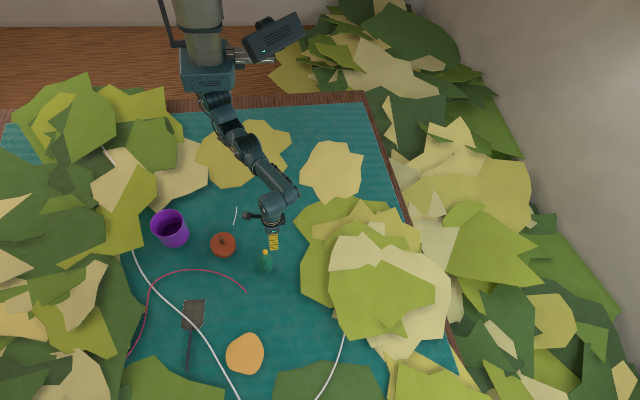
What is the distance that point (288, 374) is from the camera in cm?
134.2

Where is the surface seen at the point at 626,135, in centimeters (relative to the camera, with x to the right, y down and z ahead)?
(185.1, -38.9, 197.5)

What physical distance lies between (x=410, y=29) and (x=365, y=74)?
2.616ft

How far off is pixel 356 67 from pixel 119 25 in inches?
96.17

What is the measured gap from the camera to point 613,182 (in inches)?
81.73

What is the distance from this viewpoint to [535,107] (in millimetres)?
2551

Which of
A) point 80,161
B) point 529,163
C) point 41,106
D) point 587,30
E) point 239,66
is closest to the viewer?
point 239,66

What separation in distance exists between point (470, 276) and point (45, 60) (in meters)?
3.964

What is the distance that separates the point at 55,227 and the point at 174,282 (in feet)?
1.884

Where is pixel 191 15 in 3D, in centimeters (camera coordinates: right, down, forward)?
(-36.4, -52.2, 92.5)

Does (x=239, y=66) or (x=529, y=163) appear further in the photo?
(x=529, y=163)

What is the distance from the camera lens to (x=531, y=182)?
2.670m

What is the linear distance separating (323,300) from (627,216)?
1.995m

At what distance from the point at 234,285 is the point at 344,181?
796 mm

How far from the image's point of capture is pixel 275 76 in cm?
284.0

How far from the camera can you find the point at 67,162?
1637mm

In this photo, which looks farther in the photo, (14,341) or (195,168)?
(195,168)

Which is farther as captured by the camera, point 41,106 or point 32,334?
point 41,106

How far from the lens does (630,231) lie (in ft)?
6.616

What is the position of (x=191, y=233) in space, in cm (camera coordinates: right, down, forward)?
(-61.8, 16.1, 157.2)

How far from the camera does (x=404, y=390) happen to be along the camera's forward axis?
135.0 cm

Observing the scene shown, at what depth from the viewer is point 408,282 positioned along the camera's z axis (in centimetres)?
156.9

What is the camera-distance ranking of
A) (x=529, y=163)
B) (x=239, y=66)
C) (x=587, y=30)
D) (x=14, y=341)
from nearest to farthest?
(x=239, y=66) < (x=14, y=341) < (x=587, y=30) < (x=529, y=163)
